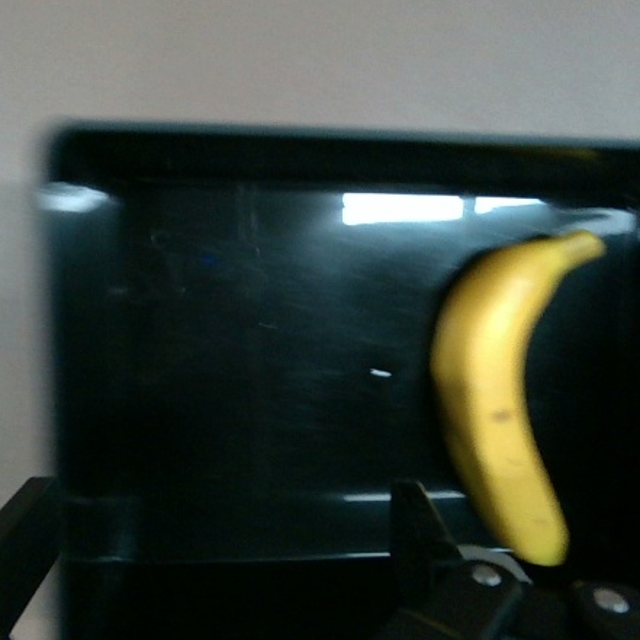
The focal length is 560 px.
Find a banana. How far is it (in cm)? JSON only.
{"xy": [492, 309], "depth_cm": 28.7}
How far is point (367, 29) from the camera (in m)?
0.30
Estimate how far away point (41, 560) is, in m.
0.14
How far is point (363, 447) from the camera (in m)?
0.33
